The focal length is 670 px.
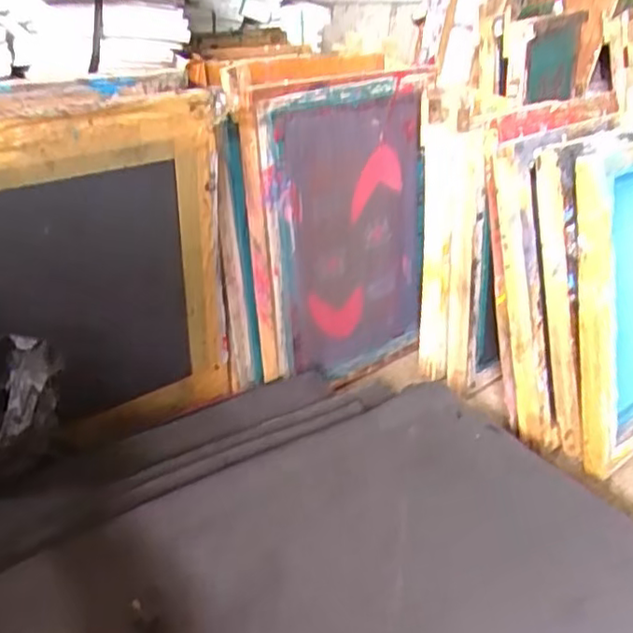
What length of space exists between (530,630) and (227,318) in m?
0.547

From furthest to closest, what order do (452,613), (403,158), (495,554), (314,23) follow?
1. (314,23)
2. (403,158)
3. (495,554)
4. (452,613)

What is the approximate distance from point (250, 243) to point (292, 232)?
6.1cm

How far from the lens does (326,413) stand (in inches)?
32.51

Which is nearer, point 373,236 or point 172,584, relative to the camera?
point 172,584

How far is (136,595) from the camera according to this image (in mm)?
564

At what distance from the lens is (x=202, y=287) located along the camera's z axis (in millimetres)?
913

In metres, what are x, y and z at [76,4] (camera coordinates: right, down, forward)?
(-0.249, -0.323, 0.695)

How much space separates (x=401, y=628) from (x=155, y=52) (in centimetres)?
70.2

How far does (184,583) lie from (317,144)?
57.8 centimetres

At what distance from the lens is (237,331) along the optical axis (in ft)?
3.200

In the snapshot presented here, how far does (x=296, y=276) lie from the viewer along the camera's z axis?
960 millimetres

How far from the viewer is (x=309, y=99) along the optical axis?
875 mm

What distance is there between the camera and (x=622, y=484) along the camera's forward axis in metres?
0.940

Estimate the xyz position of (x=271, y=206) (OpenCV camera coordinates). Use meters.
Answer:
(-0.060, -0.146, 0.894)

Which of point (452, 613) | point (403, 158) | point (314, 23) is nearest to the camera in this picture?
point (452, 613)

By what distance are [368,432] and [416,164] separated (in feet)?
1.431

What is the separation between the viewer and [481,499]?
733 mm

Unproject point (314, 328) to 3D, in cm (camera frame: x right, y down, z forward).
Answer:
(-0.4, 1.8, 101.4)

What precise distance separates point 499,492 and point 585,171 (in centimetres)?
40.6

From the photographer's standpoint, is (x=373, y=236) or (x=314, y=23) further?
(x=314, y=23)

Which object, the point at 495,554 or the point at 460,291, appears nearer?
the point at 495,554

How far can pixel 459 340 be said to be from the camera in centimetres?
102.4
